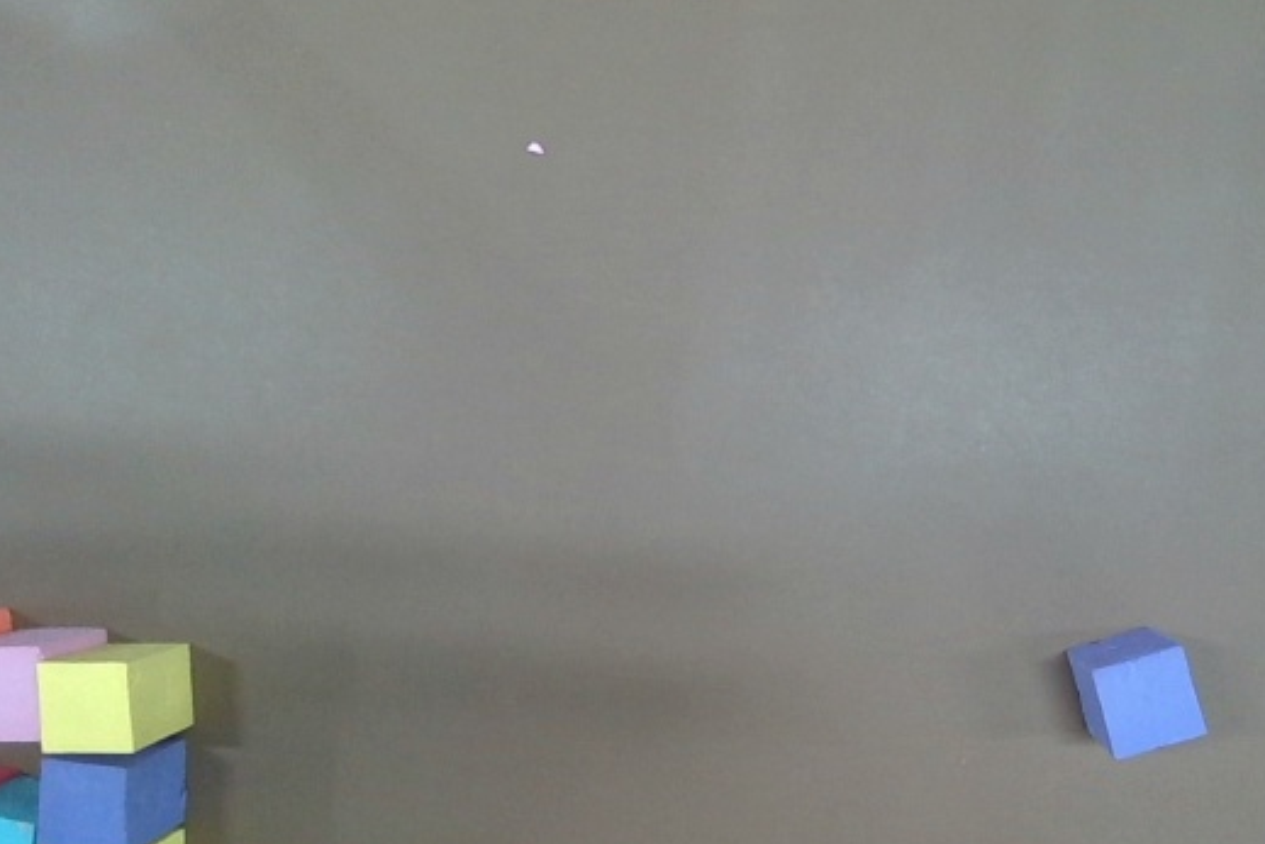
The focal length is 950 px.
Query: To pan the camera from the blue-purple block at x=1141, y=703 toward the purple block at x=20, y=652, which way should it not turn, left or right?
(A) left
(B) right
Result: B
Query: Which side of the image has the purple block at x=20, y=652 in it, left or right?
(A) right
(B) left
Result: B
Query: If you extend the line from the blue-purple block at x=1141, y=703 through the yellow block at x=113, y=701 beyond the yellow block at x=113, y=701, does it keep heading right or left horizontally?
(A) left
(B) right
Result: A
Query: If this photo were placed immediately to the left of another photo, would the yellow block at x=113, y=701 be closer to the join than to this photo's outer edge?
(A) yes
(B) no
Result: B
